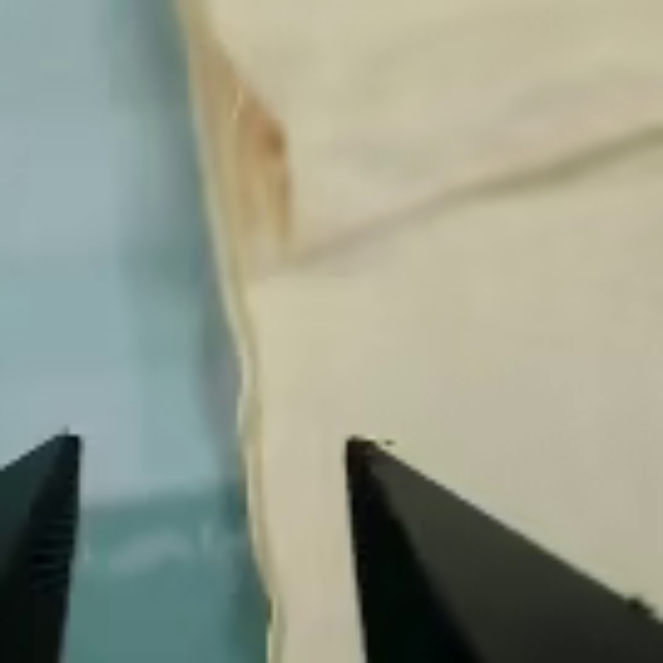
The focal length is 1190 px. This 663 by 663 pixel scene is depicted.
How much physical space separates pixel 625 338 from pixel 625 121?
0.218 ft

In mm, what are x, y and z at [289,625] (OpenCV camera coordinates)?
(-12, 81, 331)

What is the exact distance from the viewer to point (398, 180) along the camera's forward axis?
33.2cm

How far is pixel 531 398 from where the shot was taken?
36.1 cm

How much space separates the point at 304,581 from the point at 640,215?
0.500ft

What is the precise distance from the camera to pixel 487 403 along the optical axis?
0.354 meters

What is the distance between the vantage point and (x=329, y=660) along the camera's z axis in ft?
1.101

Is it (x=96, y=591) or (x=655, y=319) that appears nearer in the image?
(x=96, y=591)

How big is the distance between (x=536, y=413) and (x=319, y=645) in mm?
95

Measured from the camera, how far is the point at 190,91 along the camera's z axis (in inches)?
12.31

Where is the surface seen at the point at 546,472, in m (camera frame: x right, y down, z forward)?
(0.064, 0.042, 0.365)

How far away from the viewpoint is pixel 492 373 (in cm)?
35.4

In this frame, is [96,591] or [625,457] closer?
[96,591]

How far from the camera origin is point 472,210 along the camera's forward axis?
0.347m

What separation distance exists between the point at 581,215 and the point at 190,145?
12.4 cm

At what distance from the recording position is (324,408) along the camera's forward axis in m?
0.331

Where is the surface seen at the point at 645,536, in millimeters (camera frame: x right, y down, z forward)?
(98, 64, 384)

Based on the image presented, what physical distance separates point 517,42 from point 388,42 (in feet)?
0.138

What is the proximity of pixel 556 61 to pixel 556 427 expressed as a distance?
0.109 metres

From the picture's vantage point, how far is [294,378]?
0.326 metres
